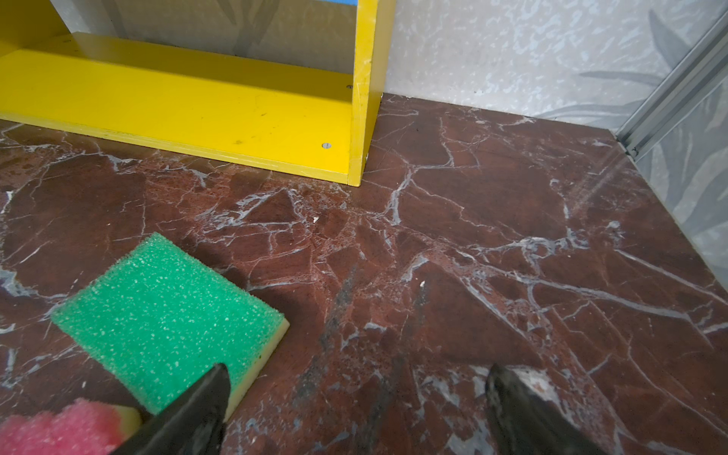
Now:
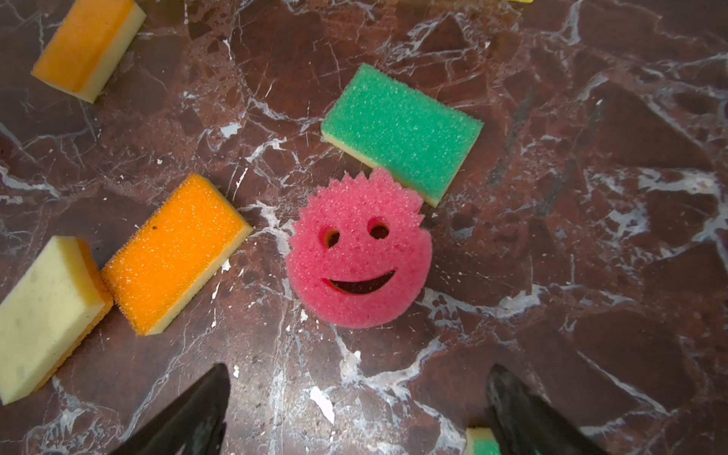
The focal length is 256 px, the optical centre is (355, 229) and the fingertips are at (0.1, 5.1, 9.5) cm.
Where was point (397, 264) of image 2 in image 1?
out of view
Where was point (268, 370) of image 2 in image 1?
out of view
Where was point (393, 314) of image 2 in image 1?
out of view
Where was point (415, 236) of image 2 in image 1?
out of view
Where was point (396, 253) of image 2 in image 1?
out of view
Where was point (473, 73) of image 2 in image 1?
[297, 247]
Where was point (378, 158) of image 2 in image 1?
[118, 370]
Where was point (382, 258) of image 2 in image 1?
out of view
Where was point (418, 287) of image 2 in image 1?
out of view
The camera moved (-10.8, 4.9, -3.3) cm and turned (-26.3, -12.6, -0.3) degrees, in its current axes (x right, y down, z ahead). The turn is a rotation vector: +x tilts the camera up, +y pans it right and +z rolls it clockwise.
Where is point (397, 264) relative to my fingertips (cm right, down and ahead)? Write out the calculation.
In image 1: out of view, so can't triangulate
Depth by eye ≈ 17.2 cm
Right of the camera ≈ 2.9 cm
Down from the camera ≈ 2.2 cm
From the fingertips = (right, down, depth) - fingertips = (2.9, 2.2, 17.2) - (0.1, 5.1, 9.5) = (2.8, -2.9, 7.7) cm
Would closing now pinch that exact spot? no
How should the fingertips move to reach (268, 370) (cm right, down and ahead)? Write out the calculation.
In image 1: out of view, so can't triangulate
Depth by eye ≈ 20.4 cm
Right of the camera ≈ -6.9 cm
Down from the camera ≈ 10.5 cm
From the fingertips = (right, down, depth) - fingertips = (-6.9, 10.5, 20.4) - (0.1, 5.1, 9.5) = (-7.0, 5.4, 10.9) cm
Would closing now pinch that exact spot? no
